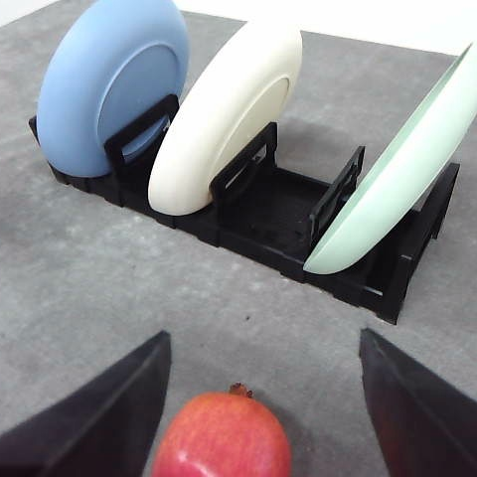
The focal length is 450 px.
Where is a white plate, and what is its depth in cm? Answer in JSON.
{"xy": [242, 89], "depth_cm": 32.4}
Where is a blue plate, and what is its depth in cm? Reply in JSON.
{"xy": [121, 59], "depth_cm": 38.1}
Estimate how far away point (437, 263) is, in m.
0.40
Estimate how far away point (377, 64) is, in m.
0.66
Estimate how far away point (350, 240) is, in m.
0.28
